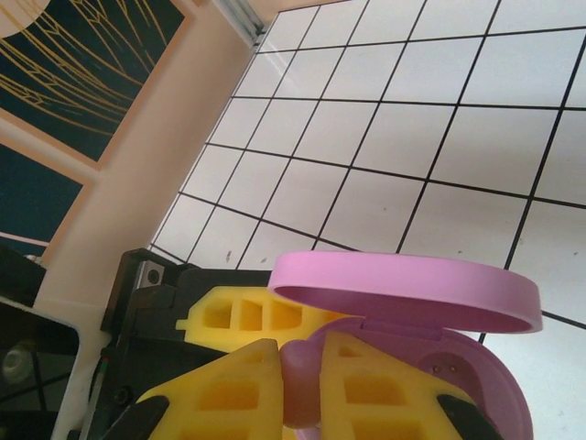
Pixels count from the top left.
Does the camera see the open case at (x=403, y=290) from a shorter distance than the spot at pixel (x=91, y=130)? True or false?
True.

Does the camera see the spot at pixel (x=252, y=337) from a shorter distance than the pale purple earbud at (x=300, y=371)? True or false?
False.

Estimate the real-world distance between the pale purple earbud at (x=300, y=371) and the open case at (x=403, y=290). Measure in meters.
~0.029 meters

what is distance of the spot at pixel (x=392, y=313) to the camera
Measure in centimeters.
Somewhere near 10.2 centimeters.

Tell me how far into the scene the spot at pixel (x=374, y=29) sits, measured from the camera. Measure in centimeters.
Maybe 53.5 centimeters.

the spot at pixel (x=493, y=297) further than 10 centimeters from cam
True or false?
False.

